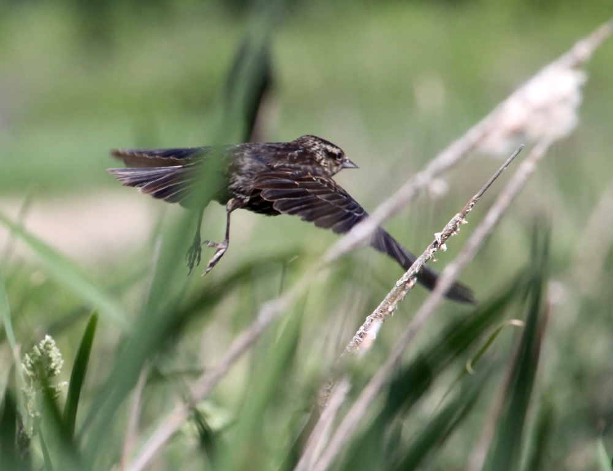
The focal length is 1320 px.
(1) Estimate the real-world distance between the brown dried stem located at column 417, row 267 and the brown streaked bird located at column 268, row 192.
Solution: ~11.3 cm.
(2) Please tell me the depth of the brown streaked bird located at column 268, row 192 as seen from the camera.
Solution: ~88.5 cm.
